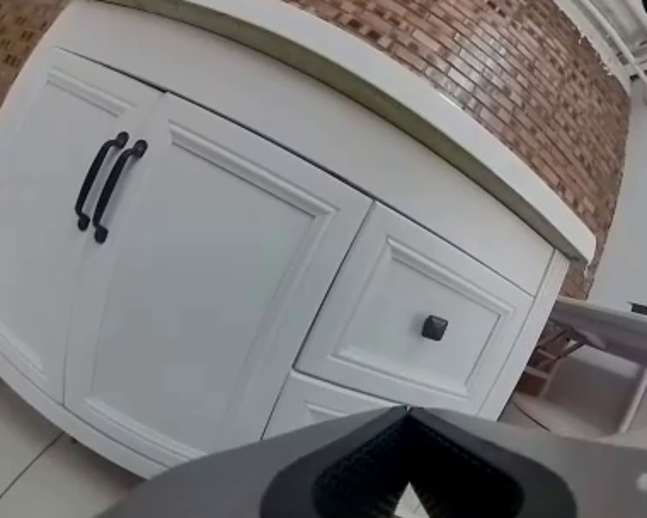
Prompt: depth from camera for point (549, 356)
Response: ~75.9cm

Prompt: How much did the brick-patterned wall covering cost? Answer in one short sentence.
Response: The photo can't show what it cost.

Prompt: Depth estimate for point (416, 278), please.
Response: ~31.5cm

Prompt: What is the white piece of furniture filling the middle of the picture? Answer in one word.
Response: Cabinet

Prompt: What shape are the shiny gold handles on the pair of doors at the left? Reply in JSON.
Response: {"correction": "the handles are black, not gold", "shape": "long, curved bars"}

Prompt: How far is point (518, 334) away from the cabinet at pixel (193, 305)?
Response: ~47.2cm

Prompt: How far back from the lens is the cabinet at pixel (193, 305)?
Response: ~31.1cm

